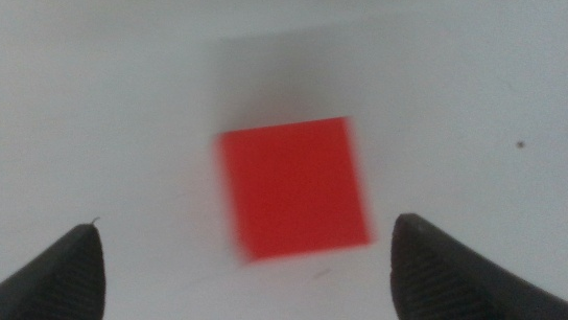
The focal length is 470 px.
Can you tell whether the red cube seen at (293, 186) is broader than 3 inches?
no

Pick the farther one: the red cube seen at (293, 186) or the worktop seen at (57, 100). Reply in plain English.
Checking the red cube seen at (293, 186) against the worktop seen at (57, 100), the farther from the camera turns out to be the worktop.

